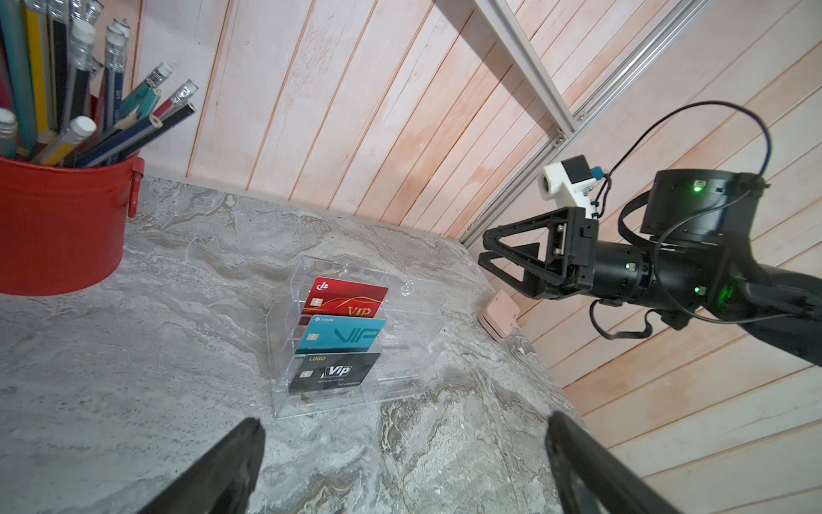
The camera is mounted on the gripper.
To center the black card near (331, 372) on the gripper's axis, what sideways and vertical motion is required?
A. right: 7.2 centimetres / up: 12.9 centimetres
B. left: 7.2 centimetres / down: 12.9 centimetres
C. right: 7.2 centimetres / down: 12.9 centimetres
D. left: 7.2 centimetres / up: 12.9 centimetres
B
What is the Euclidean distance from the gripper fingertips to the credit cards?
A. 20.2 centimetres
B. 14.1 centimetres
A
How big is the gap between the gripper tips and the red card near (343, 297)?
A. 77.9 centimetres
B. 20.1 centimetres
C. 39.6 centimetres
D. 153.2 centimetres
B
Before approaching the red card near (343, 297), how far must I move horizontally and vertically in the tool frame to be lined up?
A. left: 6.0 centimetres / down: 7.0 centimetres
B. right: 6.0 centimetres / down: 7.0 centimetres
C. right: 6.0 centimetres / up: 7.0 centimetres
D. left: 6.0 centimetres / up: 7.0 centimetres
A
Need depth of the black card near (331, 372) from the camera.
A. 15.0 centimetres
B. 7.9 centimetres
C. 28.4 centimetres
C
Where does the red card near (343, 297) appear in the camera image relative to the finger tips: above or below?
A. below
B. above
B
